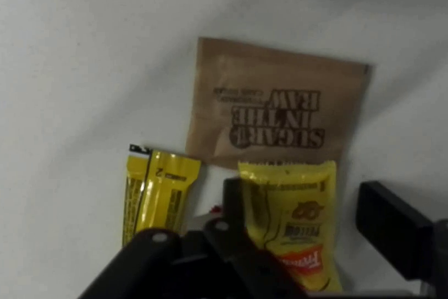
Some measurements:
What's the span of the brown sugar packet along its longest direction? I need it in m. 0.063
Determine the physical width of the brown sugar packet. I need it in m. 0.043
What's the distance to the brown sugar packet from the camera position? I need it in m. 0.156
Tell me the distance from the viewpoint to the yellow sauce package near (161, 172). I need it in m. 0.167
